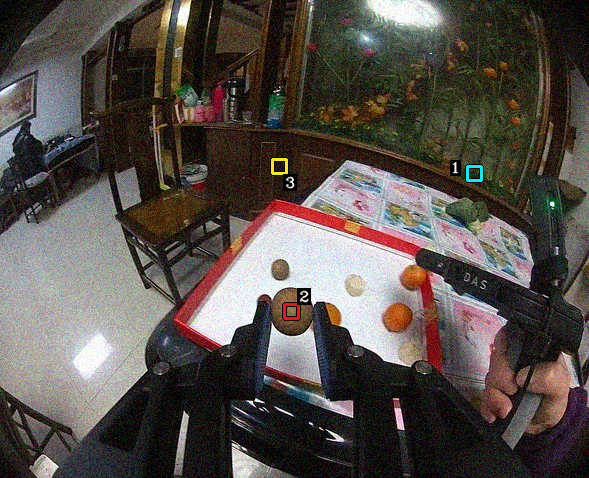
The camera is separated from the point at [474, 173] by 1.086 m.
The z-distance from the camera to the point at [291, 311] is 0.111 m.
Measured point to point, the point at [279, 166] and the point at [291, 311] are 1.566 m apart.
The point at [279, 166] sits 1.544 m from the camera.
